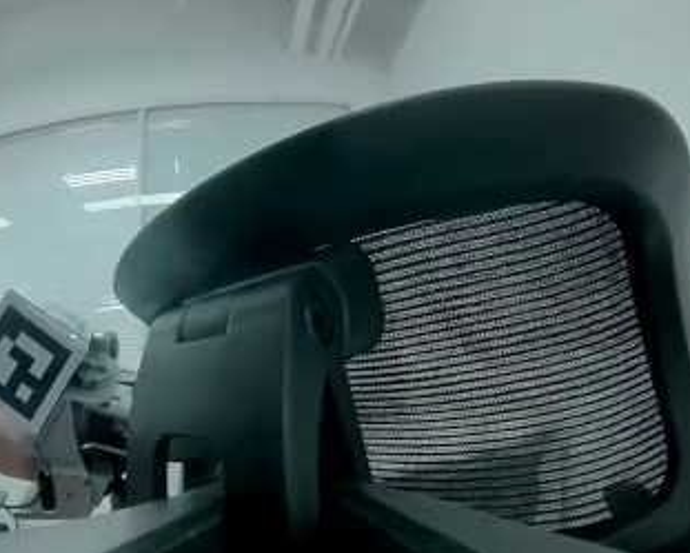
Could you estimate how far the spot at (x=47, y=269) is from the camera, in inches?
Its depth is about 45 in.
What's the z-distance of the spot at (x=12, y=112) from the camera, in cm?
About 123 cm.
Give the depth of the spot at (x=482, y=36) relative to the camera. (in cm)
Around 117 cm.
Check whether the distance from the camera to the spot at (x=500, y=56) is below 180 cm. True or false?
True
